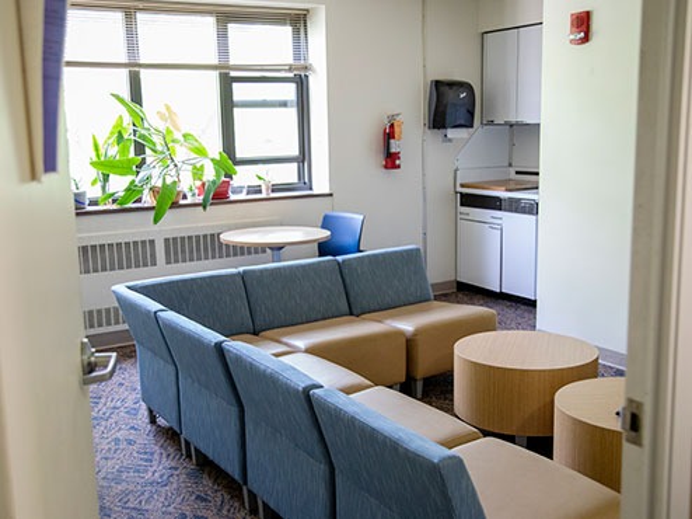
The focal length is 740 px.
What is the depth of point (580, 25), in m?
4.490
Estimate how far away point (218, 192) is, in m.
5.637
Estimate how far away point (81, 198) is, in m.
5.125
